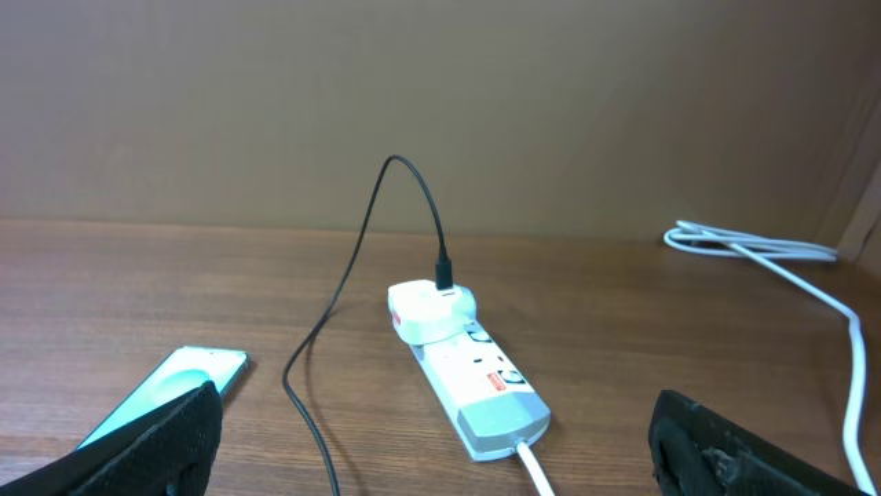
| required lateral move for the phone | left |
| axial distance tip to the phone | 22 centimetres |
